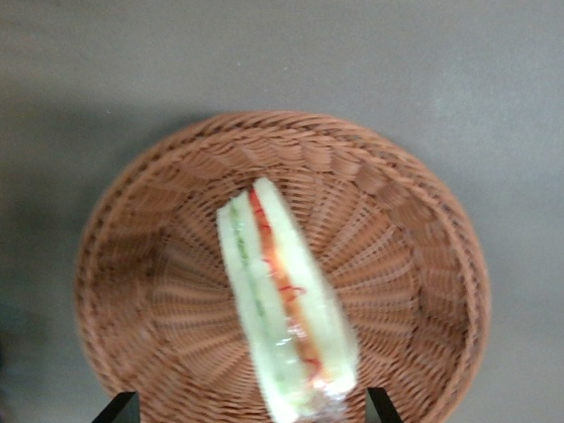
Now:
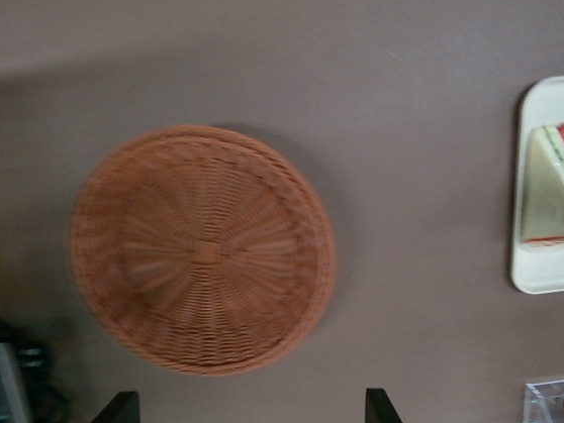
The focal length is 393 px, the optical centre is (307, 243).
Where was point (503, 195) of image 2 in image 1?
out of view
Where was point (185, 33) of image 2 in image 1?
out of view
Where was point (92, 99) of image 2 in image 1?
[202, 26]
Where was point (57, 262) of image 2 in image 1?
[56, 239]
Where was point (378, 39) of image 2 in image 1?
out of view
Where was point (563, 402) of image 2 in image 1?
out of view
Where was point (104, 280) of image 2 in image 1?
[119, 295]
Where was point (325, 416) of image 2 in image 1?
out of view
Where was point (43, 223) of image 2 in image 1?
[58, 178]
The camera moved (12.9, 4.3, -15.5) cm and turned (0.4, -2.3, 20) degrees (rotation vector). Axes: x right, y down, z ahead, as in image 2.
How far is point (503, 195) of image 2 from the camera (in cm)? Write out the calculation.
In image 1: out of view, so can't triangulate
Depth by eye ≈ 48.1 cm
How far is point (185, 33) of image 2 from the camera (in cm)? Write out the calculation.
In image 1: out of view, so can't triangulate
Depth by eye ≈ 41.5 cm
